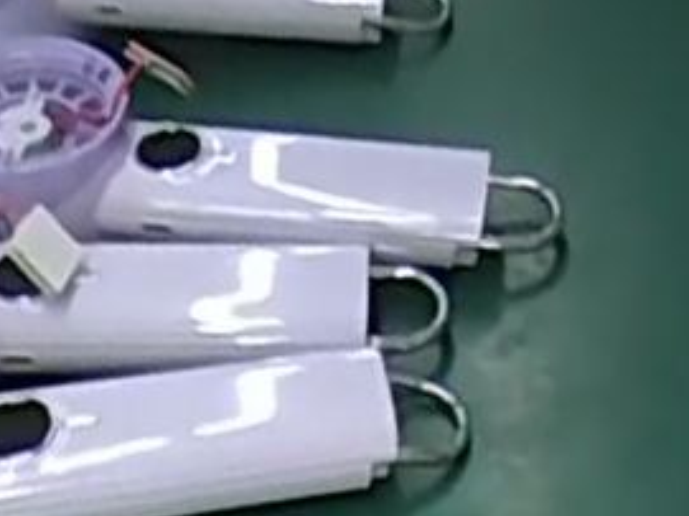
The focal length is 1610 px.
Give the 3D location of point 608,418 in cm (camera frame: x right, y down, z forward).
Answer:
(7.7, 4.7, 47.0)

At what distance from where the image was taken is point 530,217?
20.45 inches

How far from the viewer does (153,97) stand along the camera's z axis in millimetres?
527

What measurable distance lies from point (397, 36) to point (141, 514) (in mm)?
231

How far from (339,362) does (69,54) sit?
0.469ft

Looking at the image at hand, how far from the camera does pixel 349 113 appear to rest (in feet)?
2.048

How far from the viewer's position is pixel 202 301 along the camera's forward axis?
1.574ft

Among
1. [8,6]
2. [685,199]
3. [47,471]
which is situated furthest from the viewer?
[8,6]

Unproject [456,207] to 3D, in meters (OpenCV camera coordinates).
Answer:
(0.035, -0.016, 0.505)

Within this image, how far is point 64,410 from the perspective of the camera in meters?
0.442

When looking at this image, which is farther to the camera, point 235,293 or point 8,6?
point 8,6

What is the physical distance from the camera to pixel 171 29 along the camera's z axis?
60.4cm

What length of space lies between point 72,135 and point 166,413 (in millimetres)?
111

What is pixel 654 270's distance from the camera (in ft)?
1.637

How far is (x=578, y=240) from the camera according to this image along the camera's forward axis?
0.508 m

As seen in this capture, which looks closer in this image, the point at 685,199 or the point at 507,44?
the point at 685,199

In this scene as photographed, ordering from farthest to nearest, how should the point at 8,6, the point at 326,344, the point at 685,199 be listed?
the point at 8,6 → the point at 685,199 → the point at 326,344

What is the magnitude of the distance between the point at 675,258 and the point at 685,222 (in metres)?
0.016

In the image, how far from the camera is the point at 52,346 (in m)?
0.472

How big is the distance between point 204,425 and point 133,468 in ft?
0.069

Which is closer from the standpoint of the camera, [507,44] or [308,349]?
[308,349]

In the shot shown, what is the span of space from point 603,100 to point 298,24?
0.116m

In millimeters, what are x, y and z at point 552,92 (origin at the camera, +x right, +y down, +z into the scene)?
(78, -61, 595)
